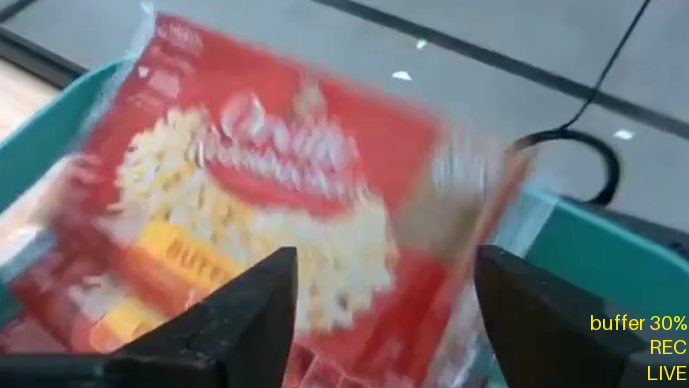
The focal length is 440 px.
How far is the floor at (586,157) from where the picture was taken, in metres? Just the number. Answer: 1.33
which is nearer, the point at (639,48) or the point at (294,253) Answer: point at (294,253)
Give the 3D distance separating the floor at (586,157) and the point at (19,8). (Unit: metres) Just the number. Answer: 2.04
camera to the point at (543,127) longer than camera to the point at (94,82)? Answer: yes
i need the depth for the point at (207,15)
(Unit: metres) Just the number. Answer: 1.60
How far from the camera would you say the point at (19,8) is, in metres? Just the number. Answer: 1.61
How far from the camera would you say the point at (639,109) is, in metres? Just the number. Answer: 1.42
